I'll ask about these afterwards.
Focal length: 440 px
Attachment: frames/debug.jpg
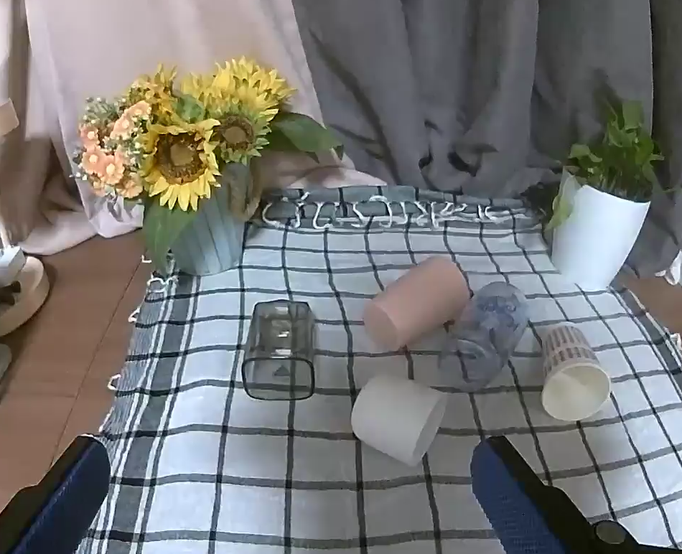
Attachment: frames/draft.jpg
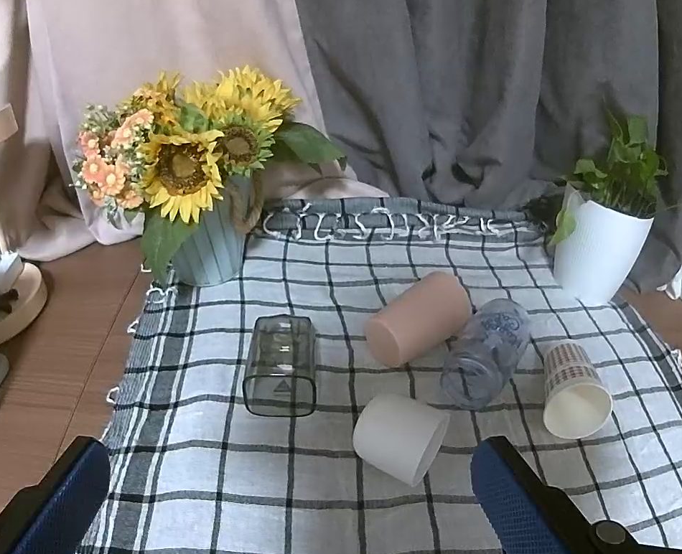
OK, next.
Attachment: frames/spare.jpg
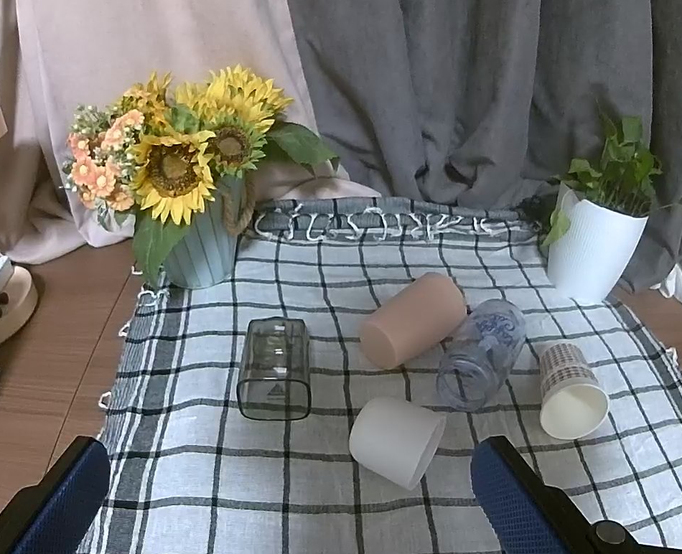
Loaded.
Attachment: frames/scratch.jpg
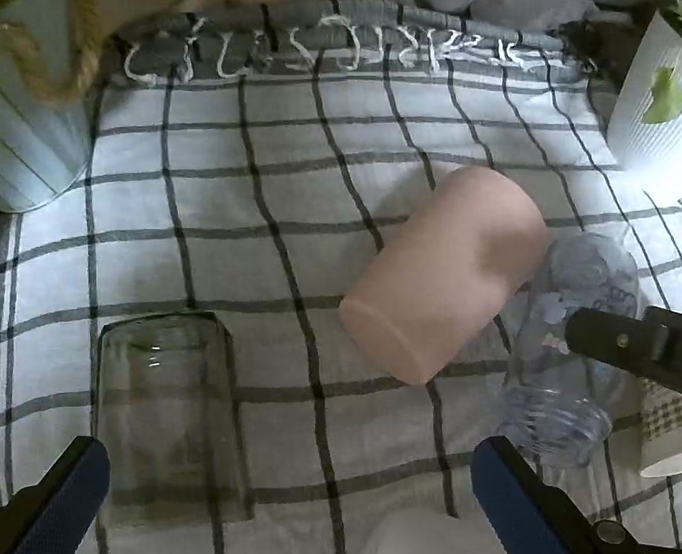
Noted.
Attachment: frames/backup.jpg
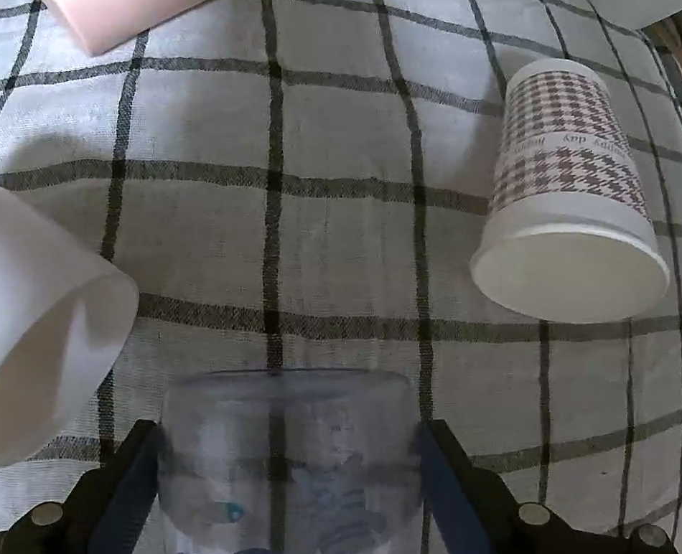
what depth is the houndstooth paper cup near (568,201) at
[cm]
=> The range from the camera to the houndstooth paper cup near (568,201) is 11.9 cm.
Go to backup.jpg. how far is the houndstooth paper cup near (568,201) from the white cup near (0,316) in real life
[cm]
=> As the crow flies, the white cup near (0,316) to the houndstooth paper cup near (568,201) is 15.0 cm.
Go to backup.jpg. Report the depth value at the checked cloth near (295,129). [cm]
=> The checked cloth near (295,129) sits 16.5 cm from the camera.
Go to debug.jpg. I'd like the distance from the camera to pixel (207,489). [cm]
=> The image puts pixel (207,489) at a depth of 32.5 cm.
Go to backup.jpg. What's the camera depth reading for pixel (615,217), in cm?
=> The camera's distance to pixel (615,217) comes out to 11.3 cm.
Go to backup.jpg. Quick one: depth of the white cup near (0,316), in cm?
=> The camera sees the white cup near (0,316) at a depth of 7.2 cm.
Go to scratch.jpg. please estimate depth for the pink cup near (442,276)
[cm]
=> The pink cup near (442,276) lies at roughly 20.2 cm from the camera.
